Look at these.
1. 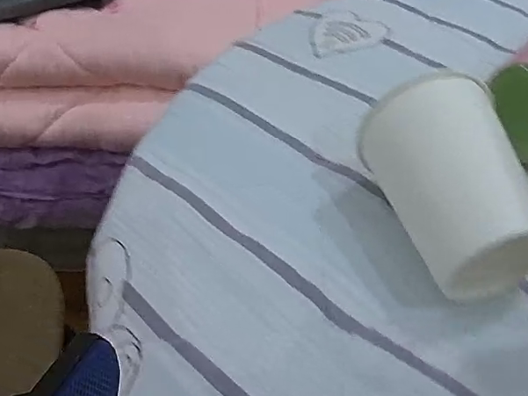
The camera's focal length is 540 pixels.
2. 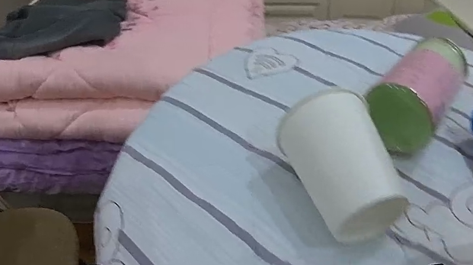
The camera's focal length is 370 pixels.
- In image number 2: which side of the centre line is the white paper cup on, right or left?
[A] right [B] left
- [A]
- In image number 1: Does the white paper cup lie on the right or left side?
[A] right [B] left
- [A]
